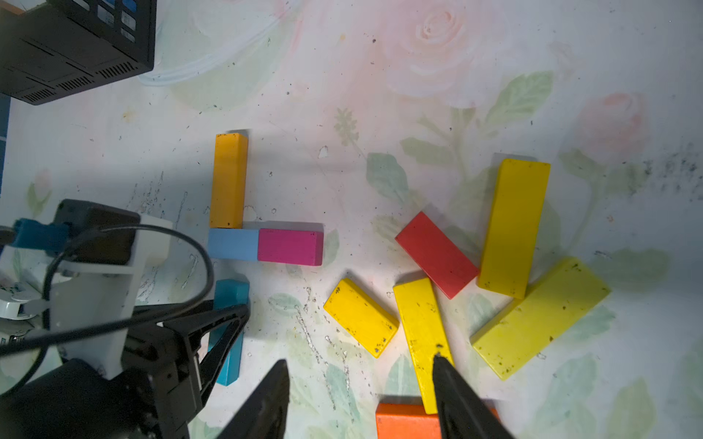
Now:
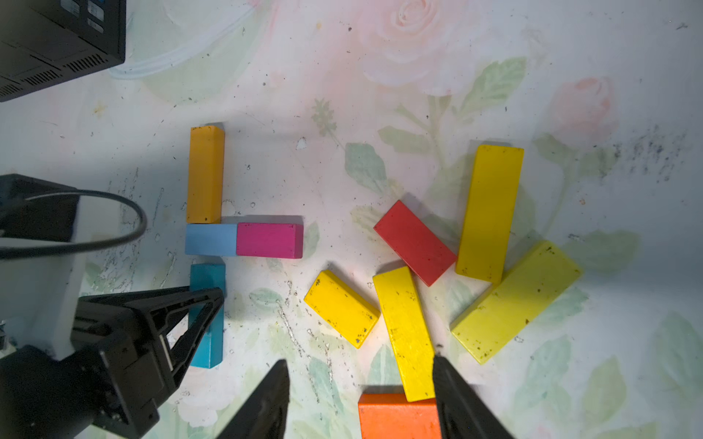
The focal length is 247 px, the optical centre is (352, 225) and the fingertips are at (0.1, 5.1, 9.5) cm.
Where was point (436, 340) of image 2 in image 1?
[456, 353]
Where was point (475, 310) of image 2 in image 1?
[497, 325]
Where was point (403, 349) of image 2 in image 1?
[422, 361]
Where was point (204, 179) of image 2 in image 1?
[228, 184]
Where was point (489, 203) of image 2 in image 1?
[513, 217]
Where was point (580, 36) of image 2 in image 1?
[610, 51]
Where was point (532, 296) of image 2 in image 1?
[557, 313]
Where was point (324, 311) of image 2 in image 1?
[343, 319]
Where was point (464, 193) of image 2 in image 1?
[487, 206]
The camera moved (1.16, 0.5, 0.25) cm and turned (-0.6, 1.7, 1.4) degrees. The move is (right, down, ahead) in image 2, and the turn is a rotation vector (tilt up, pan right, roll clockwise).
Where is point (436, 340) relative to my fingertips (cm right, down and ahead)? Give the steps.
Same point in image 1: (456, 353)
Lens distortion: small
With the camera's turn undone = (456, 353) rotated by (0.6, -1.7, -1.4) degrees = (450, 346)
Parallax in x = 450 - 436 = 14 px
Pixels from centre = 450 - 352 = 98 px
Depth = (focal length · move right - pixels from centre · move ahead) / parallax = (247 · 1.16 - 98 · 0.25) / 14 = (286.52 - 24.5) / 14 = 262.02 / 14 = 18.7 cm
Right of the camera ≈ 6.4 cm
Down from the camera ≈ 8.1 cm
From the fingertips = (right, down, depth) - fingertips = (6.4, 8.1, 18.7) - (0.1, 5.1, 9.5) = (6.3, 3.0, 9.2) cm
Would closing now pinch that exact spot? no
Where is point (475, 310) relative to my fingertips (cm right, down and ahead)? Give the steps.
Same point in image 1: (497, 325)
Lens distortion: small
With the camera's turn undone = (497, 325) rotated by (0.6, -1.7, -1.4) degrees = (489, 317)
Parallax in x = 489 - 475 = 14 px
Pixels from centre = 489 - 352 = 137 px
Depth = (focal length · move right - pixels from centre · move ahead) / parallax = (247 · 1.16 - 137 · 0.25) / 14 = (286.52 - 34.25) / 14 = 252.27 / 14 = 18.0 cm
Right of the camera ≈ 9.0 cm
Down from the camera ≈ 5.8 cm
From the fingertips = (right, down, depth) - fingertips = (9.0, 5.8, 18.0) - (0.1, 5.1, 9.5) = (8.9, 0.7, 8.5) cm
Would closing now pinch that exact spot? no
